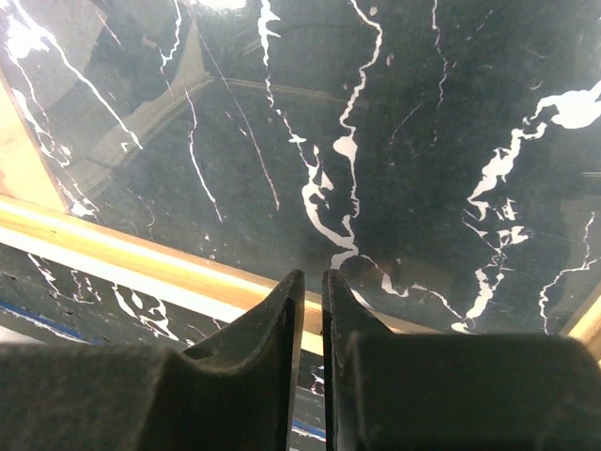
Question: From this vantage point, how far off is pixel 290,168?
Answer: 0.128 m.

Question: Find the real distance, not the image one, between pixel 450,306 and pixel 45,106.
Answer: That's roughly 0.164 m.

Question: How far is pixel 8,319 from pixel 384,20?
Answer: That's roughly 0.462 m.

Question: Of pixel 559,197 and pixel 450,306, which one is farther from the camera?
Answer: The more distant is pixel 450,306.

Question: Which sits in front relative to the camera, pixel 45,106 or pixel 384,20?
Answer: Pixel 384,20 is the nearer one.

Question: Need the farther of pixel 297,109 and pixel 8,319 from the camera.
Answer: The more distant is pixel 8,319.

